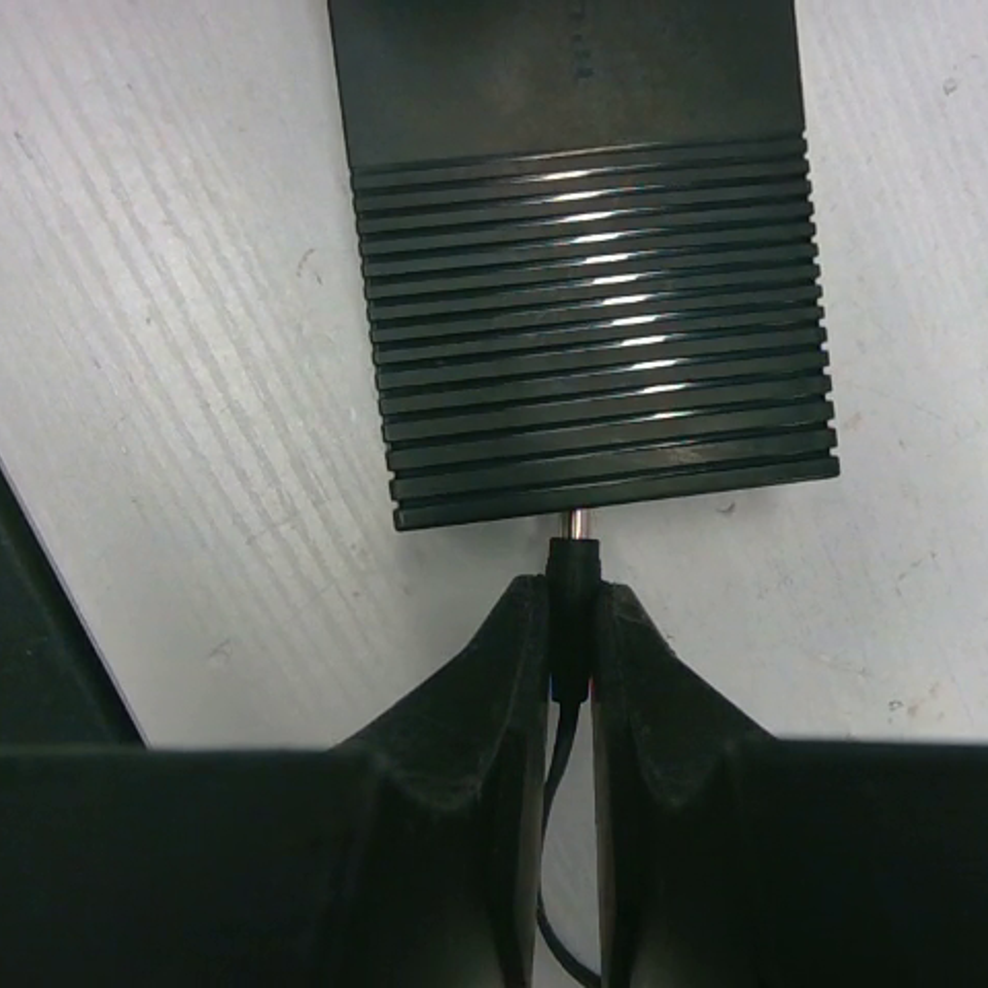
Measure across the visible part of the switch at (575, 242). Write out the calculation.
True span ≈ 6.6 cm
Edge pixels: (364, 266), (812, 216)
Span in the image = √((812 − 364)² + (266 − 216)²) = 451 px
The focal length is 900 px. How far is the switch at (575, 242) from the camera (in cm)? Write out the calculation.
Depth = focal length × true span / span in the image = 900 × 6.6 / 451 = 13.2 cm
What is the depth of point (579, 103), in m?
0.13
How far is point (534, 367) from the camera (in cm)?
13.0
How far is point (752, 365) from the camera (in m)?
0.13
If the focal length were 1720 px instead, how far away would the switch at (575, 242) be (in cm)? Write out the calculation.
Depth = focal length × true span / span in the image = 1720 × 6.6 / 451 = 25.2 cm
